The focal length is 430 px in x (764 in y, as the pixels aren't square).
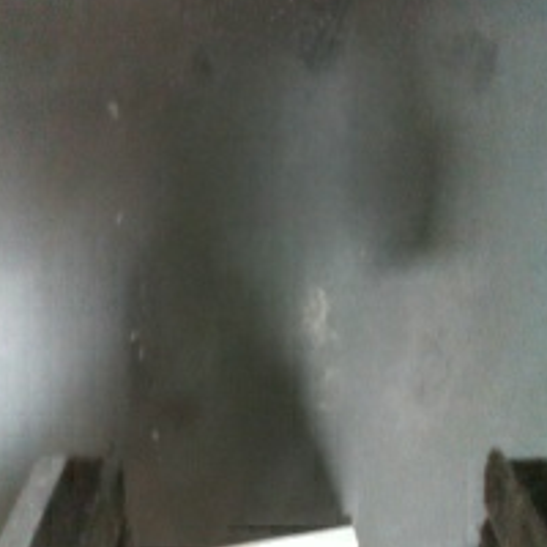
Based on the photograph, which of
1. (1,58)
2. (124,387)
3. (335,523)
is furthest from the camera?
(335,523)

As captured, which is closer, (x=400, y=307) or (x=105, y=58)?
(x=105, y=58)

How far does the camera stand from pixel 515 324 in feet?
0.361

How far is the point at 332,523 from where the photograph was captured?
0.386ft

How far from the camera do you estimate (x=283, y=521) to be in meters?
0.115

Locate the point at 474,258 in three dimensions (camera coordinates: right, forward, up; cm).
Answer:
(4.8, 10.3, 0.2)

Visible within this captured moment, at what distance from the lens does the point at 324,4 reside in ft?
0.270

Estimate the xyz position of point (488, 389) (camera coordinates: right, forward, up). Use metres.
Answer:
(0.057, 0.115, -0.017)

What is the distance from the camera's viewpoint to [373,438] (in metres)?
0.112

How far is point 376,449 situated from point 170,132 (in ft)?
0.227

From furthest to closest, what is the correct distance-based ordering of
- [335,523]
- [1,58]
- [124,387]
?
[335,523] > [124,387] > [1,58]

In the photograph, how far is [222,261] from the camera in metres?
0.093

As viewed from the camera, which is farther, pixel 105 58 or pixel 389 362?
pixel 389 362

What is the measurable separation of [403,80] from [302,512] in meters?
0.066

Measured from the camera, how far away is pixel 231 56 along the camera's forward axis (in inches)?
3.23

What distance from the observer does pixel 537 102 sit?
9.5 cm

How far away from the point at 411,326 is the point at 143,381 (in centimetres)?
6.3

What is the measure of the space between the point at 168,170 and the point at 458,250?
0.219ft

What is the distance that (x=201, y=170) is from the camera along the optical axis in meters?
0.087

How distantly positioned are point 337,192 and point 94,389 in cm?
5.8

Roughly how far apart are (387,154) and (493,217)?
1.15 inches

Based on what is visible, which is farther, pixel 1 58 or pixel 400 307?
pixel 400 307

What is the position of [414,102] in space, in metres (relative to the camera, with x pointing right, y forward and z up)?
(0.030, 0.090, 0.020)
